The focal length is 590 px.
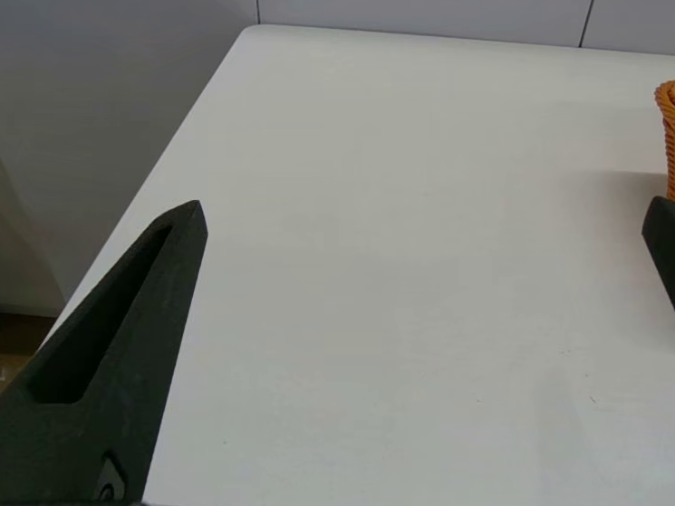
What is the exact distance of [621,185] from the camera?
1.589ft

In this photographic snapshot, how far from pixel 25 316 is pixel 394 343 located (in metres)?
1.133

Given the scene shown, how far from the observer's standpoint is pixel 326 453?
307 millimetres

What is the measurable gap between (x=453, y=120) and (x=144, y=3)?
0.413m

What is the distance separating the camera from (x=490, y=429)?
1.033 ft

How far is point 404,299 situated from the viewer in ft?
1.268

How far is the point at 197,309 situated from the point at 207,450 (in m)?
0.099

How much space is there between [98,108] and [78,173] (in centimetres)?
13.4

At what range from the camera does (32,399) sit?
0.078 metres

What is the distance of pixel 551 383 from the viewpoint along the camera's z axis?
1.103 ft

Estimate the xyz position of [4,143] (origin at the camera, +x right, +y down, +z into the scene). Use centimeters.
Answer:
(-48.3, -16.1, 89.2)

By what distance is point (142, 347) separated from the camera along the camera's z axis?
0.088 metres

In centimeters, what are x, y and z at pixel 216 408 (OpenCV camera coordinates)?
(-6.5, 8.5, 32.8)

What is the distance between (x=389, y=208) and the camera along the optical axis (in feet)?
1.495

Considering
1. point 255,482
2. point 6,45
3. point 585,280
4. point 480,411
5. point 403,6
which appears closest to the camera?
point 255,482

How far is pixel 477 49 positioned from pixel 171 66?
38.9 cm

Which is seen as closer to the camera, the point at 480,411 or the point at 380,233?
the point at 480,411

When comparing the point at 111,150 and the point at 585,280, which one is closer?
the point at 585,280

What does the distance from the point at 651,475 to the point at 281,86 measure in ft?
1.564

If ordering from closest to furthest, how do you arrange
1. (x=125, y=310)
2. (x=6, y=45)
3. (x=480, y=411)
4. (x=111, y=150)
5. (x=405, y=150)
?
(x=125, y=310) → (x=480, y=411) → (x=405, y=150) → (x=6, y=45) → (x=111, y=150)

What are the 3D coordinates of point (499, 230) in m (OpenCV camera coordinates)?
(0.124, -0.018, 0.438)

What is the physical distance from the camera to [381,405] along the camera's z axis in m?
0.327

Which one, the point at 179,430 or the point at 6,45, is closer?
the point at 179,430
